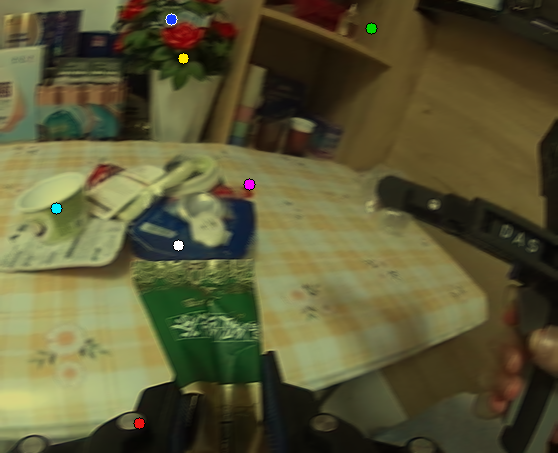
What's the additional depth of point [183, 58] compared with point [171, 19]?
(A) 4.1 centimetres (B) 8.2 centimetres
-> B
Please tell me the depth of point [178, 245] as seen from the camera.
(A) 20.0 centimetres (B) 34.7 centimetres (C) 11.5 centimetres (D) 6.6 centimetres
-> B
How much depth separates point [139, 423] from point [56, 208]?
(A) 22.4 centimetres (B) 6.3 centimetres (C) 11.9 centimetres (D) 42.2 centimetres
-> A
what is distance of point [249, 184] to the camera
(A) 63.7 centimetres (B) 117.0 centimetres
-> A
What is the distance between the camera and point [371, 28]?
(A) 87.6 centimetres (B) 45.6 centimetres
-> A
